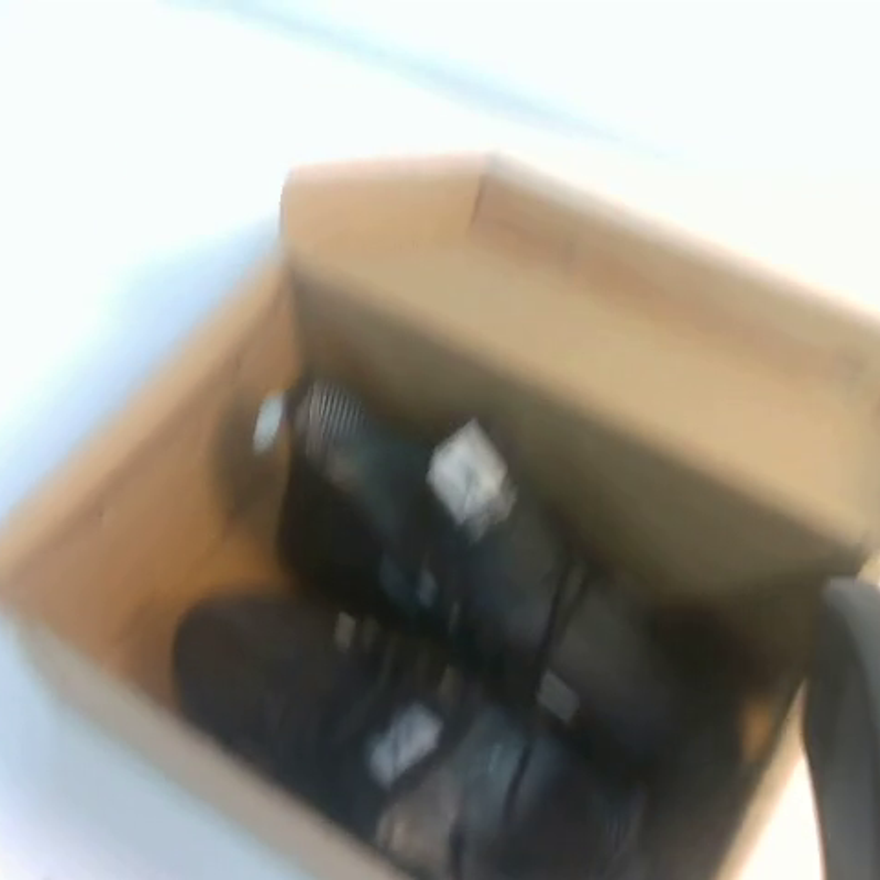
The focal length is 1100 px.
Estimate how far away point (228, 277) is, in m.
0.764
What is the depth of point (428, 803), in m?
0.458
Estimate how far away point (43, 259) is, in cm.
77.5
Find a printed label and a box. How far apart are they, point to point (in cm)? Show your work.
Printed label: at (411, 737), depth: about 47.4 cm
Box: at (741, 435), depth: about 58.1 cm
Gap in the image plane: about 21.4 cm
Depth gap = 58.1 - 47.4 = 10.7 cm
Straight-line distance = sqrt(gap in the image plane^2 + depth gap^2) = sqrt(21.4^2 + 10.7^2) = 23.9 cm
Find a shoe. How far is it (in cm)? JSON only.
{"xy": [338, 704], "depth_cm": 49.3}
